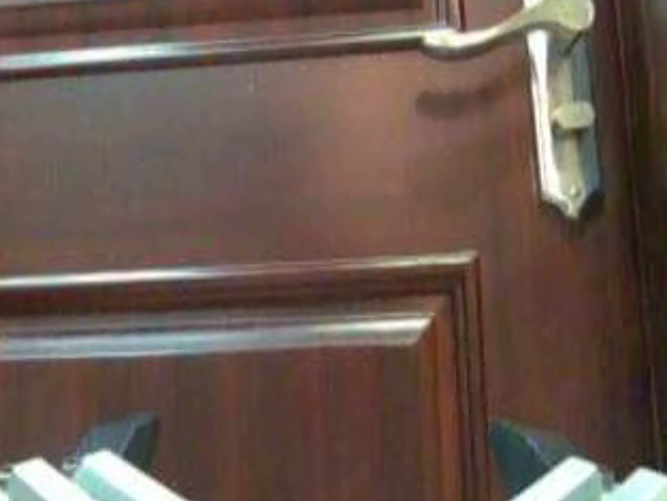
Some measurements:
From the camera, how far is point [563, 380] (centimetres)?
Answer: 49.8 centimetres
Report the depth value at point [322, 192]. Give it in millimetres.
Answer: 515 millimetres
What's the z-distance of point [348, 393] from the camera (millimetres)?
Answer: 502 millimetres
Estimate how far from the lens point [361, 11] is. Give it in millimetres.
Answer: 531 millimetres
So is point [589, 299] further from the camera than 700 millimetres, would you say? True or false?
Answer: False
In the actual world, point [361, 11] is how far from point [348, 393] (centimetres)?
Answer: 21.8 centimetres
